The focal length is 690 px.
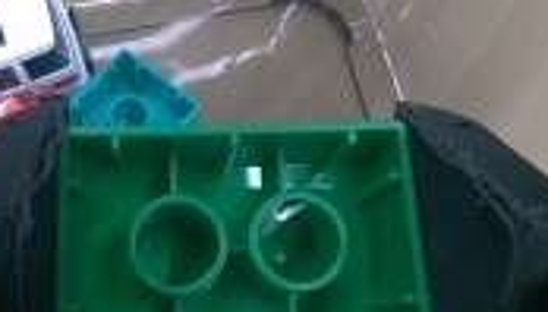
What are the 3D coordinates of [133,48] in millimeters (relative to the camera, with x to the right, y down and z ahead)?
(-50, -38, 238)

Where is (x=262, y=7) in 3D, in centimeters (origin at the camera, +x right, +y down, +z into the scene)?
(-0.5, -5.5, 25.2)

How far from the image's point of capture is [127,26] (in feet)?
0.785

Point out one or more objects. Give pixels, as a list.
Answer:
- green brick [237, 247]

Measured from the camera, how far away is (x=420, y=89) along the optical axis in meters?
0.254

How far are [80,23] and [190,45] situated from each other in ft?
0.132

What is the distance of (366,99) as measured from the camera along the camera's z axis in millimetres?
247

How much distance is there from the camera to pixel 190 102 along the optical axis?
0.690 ft

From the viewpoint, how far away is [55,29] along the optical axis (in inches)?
7.71

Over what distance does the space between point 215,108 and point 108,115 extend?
43mm

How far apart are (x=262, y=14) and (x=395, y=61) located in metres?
0.051

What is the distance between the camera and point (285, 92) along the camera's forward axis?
0.243m

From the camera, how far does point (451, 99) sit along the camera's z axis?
254mm

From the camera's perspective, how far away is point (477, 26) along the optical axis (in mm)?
266

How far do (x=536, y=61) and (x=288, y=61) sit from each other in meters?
0.092
